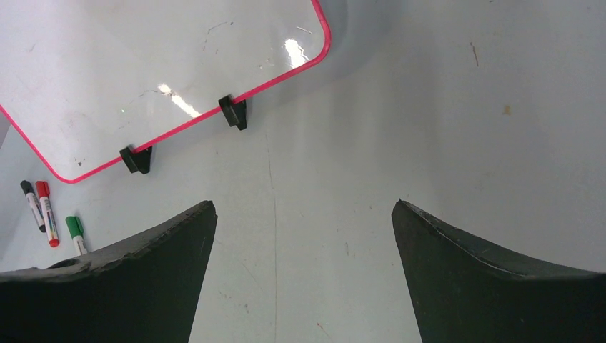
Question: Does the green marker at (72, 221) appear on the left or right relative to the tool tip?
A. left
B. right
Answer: A.

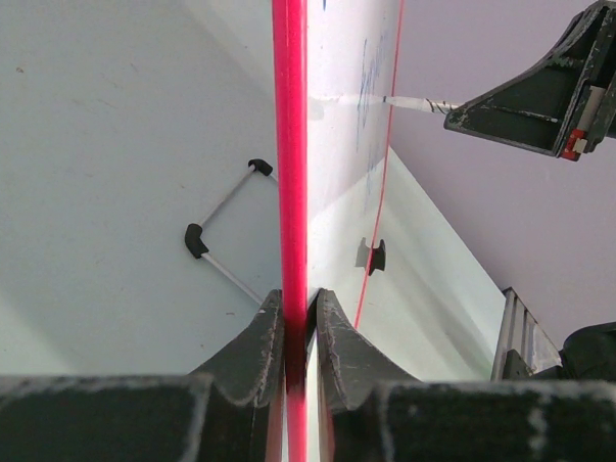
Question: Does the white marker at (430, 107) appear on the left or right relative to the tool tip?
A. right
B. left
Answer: A.

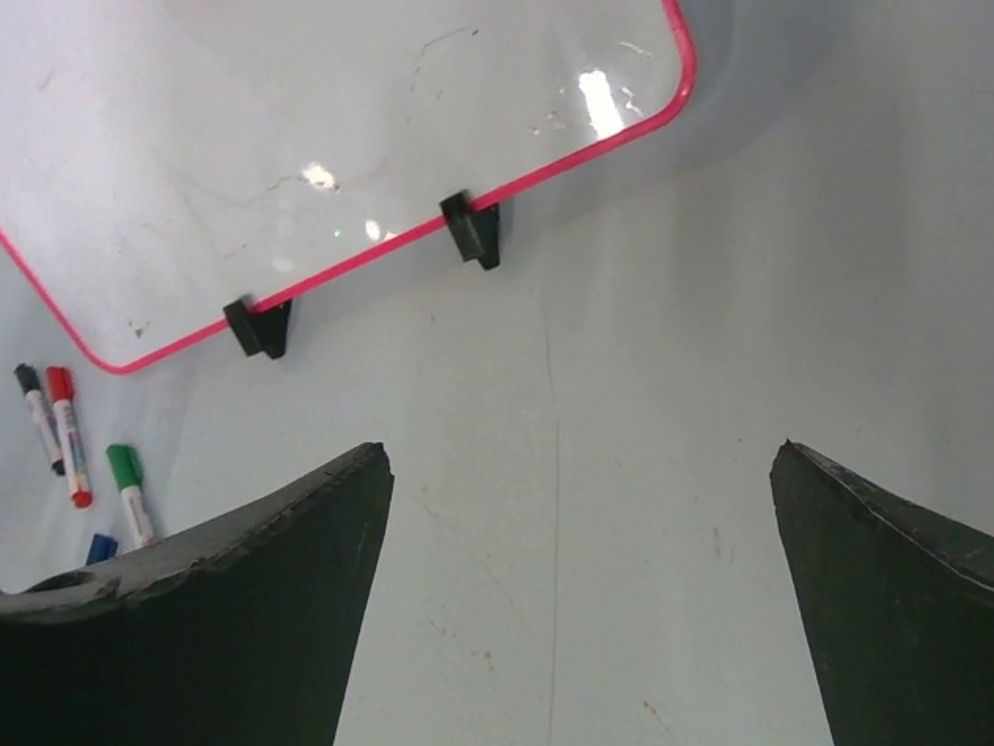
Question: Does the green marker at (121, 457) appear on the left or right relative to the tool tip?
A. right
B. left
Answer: B.

